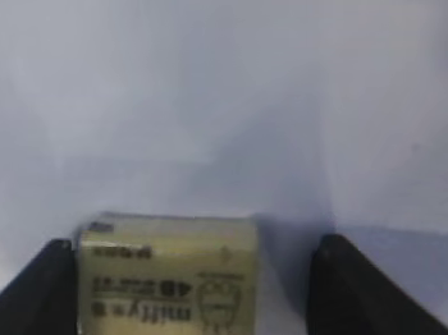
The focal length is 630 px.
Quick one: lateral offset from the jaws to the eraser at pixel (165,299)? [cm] left 0.5 cm
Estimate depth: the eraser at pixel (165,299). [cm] 11.3 cm
